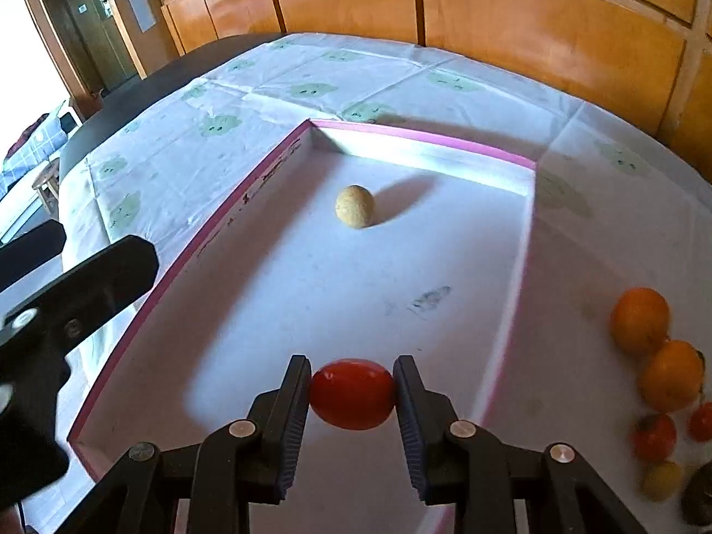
1. Would a 4 cm slot accommodate the pale yellow round fruit at [353, 207] widthwise?
1) Yes 2) No
1
2. What's the distance from my viewpoint to the pale yellow round fruit at [353, 207]?
1) 33 cm 2) 20 cm
2
3. i need the depth for the small orange fruit at [640, 316]
1) 4 cm 2) 13 cm 3) 5 cm 4) 8 cm
2
